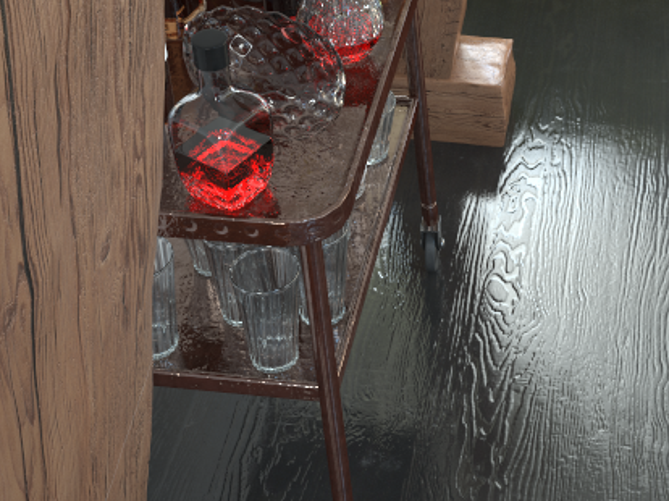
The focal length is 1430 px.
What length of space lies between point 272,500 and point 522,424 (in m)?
0.41

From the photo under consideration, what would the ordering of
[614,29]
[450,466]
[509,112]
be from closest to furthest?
[450,466], [509,112], [614,29]

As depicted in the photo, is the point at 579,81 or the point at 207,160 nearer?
the point at 207,160

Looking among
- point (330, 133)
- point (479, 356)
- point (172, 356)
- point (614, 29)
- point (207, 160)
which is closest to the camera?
point (207, 160)

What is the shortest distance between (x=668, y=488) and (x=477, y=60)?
1.01 m

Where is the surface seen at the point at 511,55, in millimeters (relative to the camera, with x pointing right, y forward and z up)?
(359, 2883, 396)

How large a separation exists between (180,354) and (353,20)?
0.49 metres

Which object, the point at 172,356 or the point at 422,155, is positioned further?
the point at 422,155

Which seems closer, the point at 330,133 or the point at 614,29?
the point at 330,133

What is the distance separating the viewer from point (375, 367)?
96.0 inches

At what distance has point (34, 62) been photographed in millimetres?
326

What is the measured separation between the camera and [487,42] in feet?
9.47

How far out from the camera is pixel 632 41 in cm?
313

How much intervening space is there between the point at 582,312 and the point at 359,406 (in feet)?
1.42

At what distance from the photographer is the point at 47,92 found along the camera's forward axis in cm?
34

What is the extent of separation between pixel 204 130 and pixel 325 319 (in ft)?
0.99

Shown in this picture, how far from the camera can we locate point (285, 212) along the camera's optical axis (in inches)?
64.8

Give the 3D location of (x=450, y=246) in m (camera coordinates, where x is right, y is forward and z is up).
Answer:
(0.21, 2.65, 0.01)

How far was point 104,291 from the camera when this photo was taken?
1.40 feet

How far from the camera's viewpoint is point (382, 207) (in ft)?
6.92

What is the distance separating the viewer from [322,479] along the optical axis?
2.27 m

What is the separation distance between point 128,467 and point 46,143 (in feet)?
0.63

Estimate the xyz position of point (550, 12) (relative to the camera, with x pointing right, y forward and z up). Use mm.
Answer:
(494, 3237, 547)
